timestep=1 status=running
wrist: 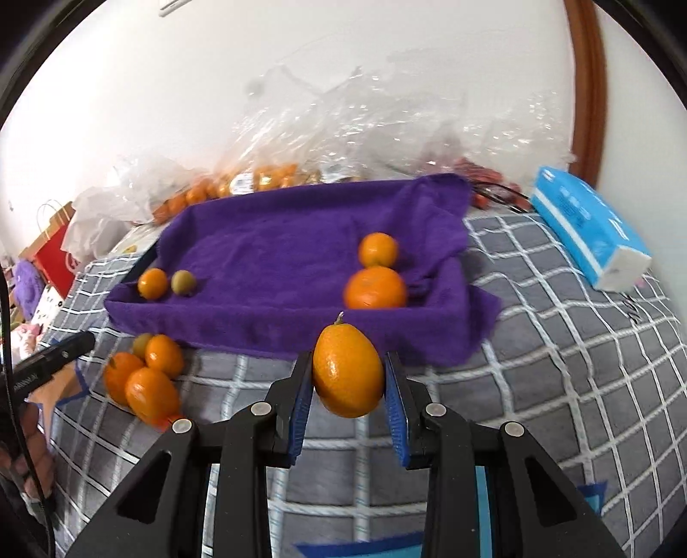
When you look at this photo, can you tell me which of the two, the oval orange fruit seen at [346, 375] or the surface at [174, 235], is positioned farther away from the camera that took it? surface at [174, 235]
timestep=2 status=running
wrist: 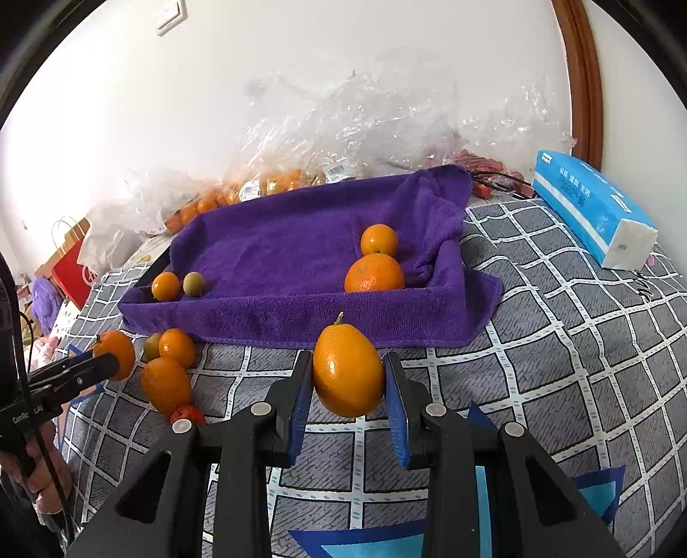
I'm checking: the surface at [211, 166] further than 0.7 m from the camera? no
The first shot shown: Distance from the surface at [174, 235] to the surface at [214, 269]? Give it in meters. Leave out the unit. 0.101
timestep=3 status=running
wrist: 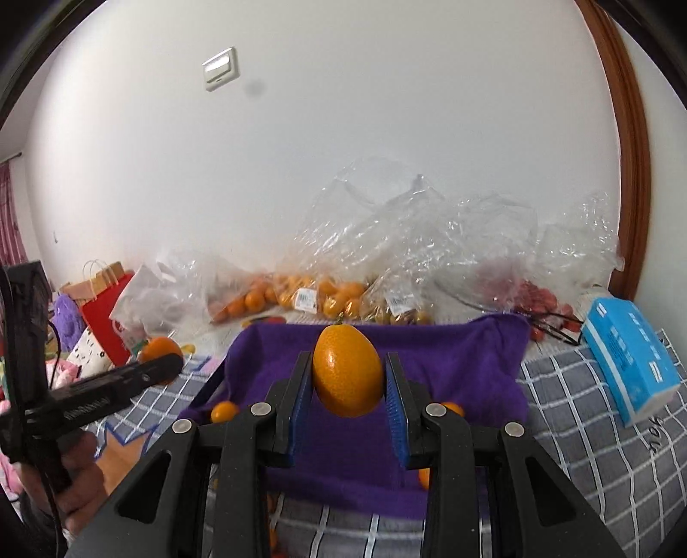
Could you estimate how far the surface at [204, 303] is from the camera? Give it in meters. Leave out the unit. 0.424
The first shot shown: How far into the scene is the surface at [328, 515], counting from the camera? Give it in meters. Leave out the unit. 0.095
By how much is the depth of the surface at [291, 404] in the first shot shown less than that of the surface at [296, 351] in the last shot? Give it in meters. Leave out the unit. 0.274
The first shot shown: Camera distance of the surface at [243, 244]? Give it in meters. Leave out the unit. 0.282
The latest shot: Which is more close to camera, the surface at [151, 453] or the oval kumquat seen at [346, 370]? surface at [151, 453]
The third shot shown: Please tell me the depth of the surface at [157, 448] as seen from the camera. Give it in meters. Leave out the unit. 0.051
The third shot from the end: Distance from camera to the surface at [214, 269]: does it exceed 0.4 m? no
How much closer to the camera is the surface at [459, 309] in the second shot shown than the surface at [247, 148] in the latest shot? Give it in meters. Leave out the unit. 0.293
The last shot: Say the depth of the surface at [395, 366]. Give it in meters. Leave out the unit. 0.103
